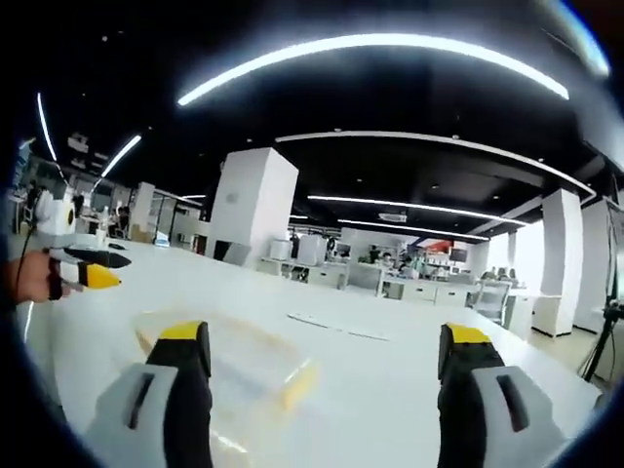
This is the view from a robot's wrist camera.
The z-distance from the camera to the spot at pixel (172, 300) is 41.5 centimetres.
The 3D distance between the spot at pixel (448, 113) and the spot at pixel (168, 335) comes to 281.0 centimetres.
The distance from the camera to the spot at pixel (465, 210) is 408.8 centimetres.
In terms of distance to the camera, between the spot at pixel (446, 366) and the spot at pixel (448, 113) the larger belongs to the spot at pixel (448, 113).
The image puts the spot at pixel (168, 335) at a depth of 6.9 centimetres.
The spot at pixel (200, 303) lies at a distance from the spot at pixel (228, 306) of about 8.3 centimetres.
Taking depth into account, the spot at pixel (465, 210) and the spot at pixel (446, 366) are 531.0 centimetres apart.
